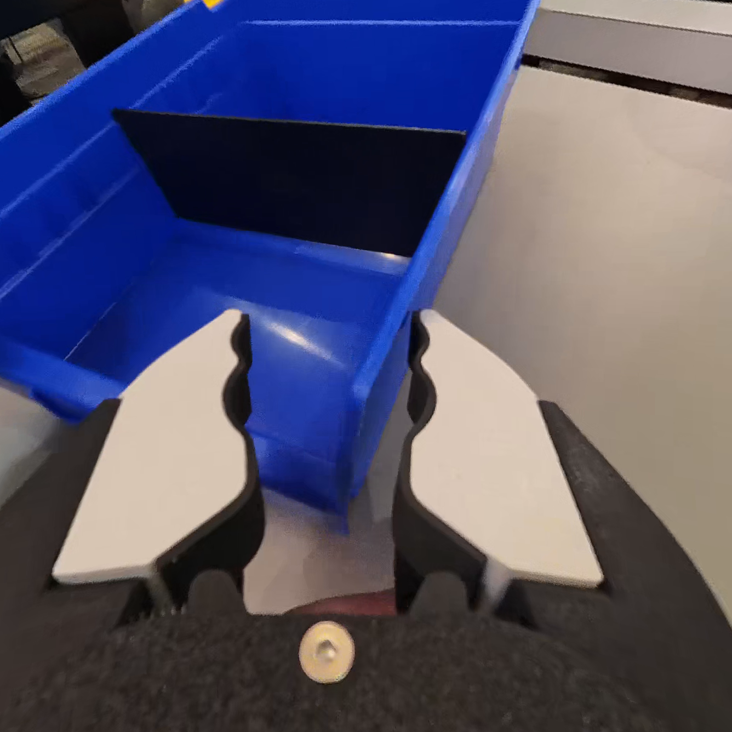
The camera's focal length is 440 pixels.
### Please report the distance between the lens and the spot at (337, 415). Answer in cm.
20.2 cm

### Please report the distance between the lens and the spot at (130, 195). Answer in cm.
25.3 cm

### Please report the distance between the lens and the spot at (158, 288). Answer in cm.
26.2 cm

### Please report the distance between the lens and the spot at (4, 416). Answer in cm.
22.3 cm

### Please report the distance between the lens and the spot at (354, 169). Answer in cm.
21.1 cm

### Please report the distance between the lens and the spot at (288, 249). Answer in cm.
26.7 cm

